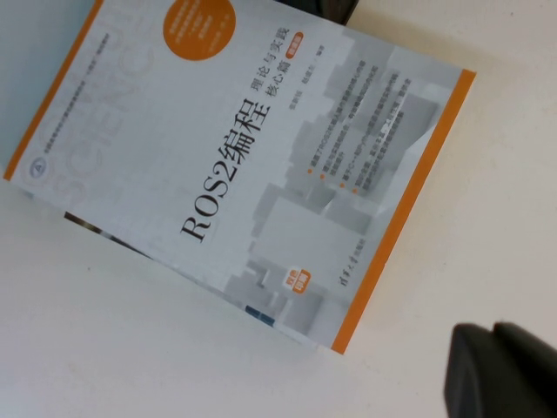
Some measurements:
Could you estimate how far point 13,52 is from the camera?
17.7 in.
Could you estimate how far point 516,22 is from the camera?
15.0 in.
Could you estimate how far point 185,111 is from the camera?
14.4 in.
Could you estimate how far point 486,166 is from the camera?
14.5 in.
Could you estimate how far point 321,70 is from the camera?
13.8 in.
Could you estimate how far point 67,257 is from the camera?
16.0 in.
